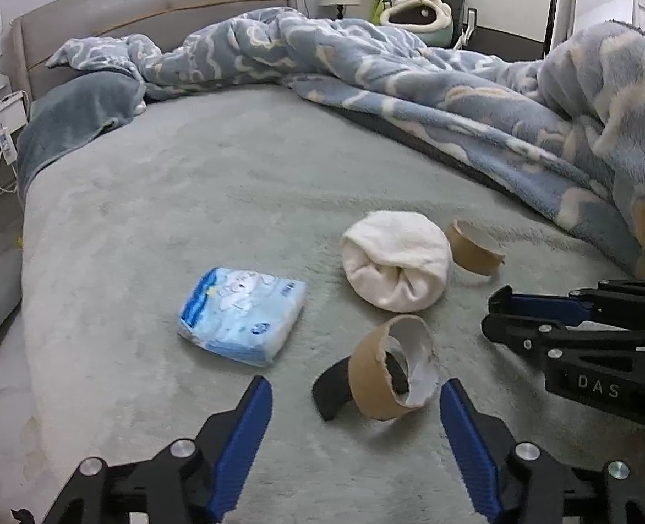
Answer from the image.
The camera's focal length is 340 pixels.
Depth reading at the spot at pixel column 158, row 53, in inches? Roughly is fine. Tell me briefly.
Depth: 34 inches.
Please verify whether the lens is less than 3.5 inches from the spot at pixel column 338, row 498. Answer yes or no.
No.
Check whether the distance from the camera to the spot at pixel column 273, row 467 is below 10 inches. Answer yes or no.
Yes.
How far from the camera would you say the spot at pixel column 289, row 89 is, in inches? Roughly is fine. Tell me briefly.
I'd say 29 inches.
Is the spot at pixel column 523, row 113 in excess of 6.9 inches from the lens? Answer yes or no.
Yes.
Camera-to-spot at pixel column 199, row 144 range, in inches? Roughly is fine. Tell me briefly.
Roughly 19 inches.
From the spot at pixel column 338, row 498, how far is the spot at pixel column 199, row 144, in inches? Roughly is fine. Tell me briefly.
Somewhere around 19 inches.
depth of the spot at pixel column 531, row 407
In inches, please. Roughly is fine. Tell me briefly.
Estimated at 6 inches.
